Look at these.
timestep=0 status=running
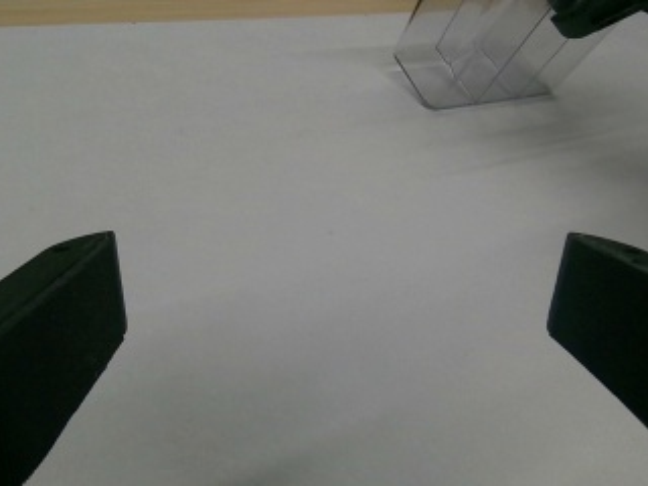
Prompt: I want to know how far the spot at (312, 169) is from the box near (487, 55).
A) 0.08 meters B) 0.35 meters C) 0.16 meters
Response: C)

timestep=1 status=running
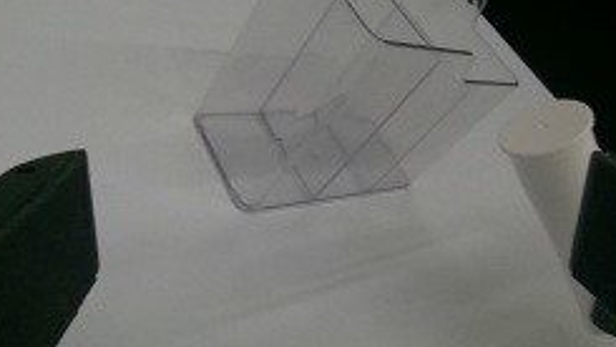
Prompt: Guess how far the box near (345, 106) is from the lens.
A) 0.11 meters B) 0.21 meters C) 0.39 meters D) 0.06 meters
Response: B)

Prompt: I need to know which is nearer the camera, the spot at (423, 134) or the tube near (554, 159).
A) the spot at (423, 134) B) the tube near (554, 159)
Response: B)

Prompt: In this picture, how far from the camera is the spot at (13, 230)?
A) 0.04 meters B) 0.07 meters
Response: B)

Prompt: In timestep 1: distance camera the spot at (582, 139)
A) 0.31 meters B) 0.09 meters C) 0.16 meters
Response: C)

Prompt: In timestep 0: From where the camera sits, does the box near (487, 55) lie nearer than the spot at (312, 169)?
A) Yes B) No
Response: B)

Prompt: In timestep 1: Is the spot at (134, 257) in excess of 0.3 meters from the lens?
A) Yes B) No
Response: B)

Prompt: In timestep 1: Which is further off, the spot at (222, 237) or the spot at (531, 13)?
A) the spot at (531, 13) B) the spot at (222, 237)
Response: A)

